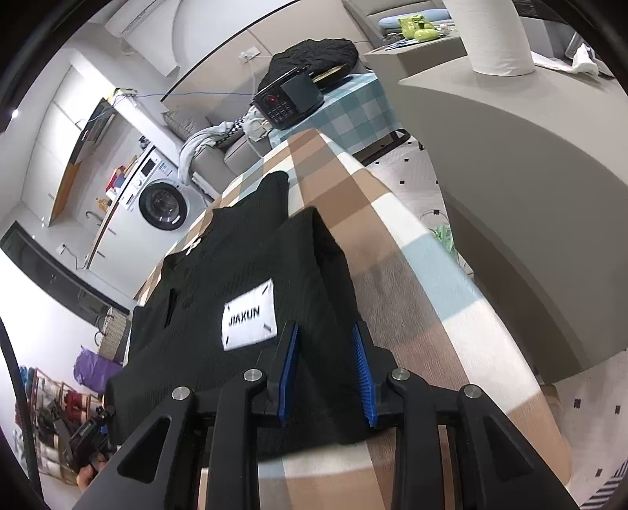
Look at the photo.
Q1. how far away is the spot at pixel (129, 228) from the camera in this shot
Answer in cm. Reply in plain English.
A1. Close to 165.4cm.

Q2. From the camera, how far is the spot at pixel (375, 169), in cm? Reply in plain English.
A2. About 95.0cm.

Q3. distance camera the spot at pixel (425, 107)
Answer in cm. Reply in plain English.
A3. 20.4cm or so.

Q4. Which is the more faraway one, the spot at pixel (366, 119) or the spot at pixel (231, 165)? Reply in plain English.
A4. I'd go with the spot at pixel (231, 165).

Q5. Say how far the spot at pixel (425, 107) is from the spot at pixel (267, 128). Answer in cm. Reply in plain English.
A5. 120.1cm or so.

